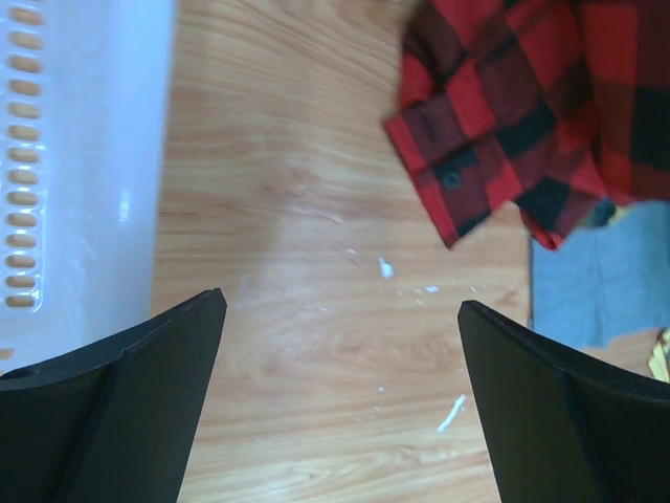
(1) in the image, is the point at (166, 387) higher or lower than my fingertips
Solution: lower
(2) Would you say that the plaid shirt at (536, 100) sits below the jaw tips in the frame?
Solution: no
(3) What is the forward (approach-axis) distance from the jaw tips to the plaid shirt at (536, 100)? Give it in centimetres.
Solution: 16
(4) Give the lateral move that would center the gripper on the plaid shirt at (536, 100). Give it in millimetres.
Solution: right by 120
